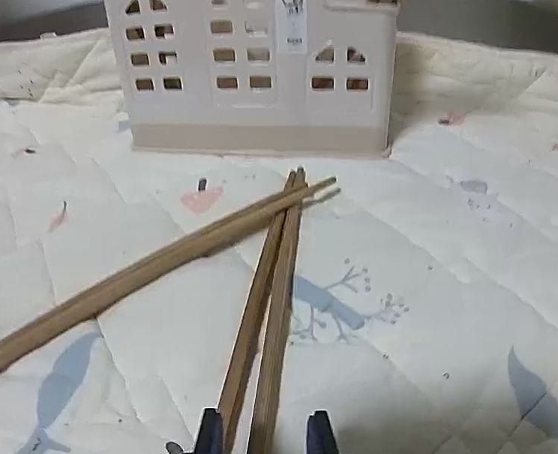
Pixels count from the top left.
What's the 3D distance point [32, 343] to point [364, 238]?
17.0 cm
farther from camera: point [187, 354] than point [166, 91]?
no
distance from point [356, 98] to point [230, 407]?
21.5 cm
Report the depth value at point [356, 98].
29.3 cm
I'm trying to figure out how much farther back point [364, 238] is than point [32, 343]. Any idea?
5.5 cm
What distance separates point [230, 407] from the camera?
15.2 cm
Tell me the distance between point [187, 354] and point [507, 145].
29.7 cm
